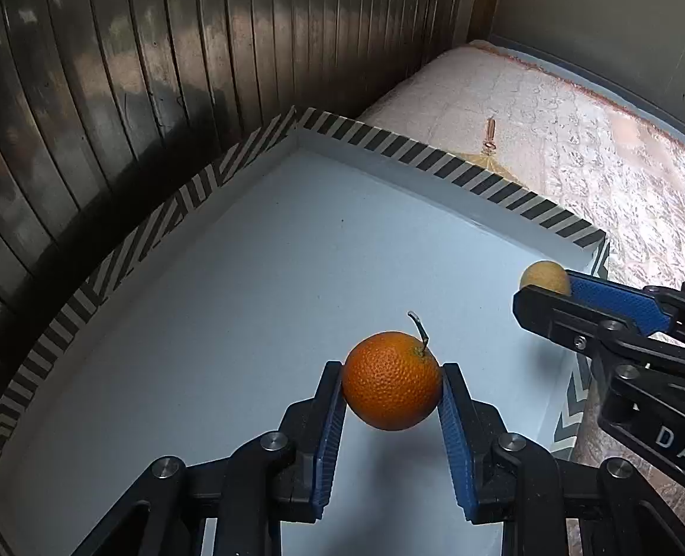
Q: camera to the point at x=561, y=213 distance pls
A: 18.8cm
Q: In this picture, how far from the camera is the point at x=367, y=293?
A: 18.9cm
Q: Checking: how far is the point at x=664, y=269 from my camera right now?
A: 20.2cm
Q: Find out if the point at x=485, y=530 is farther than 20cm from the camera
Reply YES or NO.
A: NO
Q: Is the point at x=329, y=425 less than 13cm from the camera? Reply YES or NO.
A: YES
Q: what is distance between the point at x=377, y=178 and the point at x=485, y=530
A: 21.6cm
